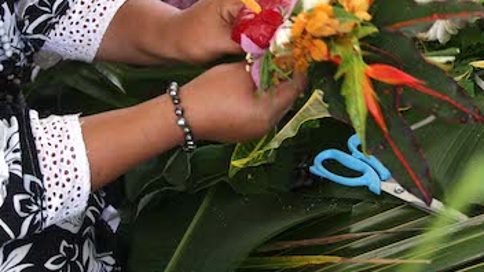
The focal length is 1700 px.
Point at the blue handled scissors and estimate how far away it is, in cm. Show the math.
Position in the image: (369, 176)
Endpoints: (318, 154), (465, 219)
Apparent size = sqrt((465 - 318)^2 + (219 - 154)^2) = 161 px
True size: about 18.0 cm
Distance from the camera = focal length * true size / apparent size = 1700 * 18.0 / 161 = 190.1 cm
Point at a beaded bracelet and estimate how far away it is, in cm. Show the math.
Position in the image: (180, 117)
Endpoints: (172, 81), (191, 151)
Apparent size = sqrt((191 - 172)^2 + (151 - 81)^2) = 73 px
True size: about 7.8 cm
Distance from the camera = focal length * true size / apparent size = 1700 * 7.8 / 73 = 181.6 cm
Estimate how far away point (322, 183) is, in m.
1.963
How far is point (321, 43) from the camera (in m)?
1.702
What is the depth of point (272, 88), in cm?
178.4
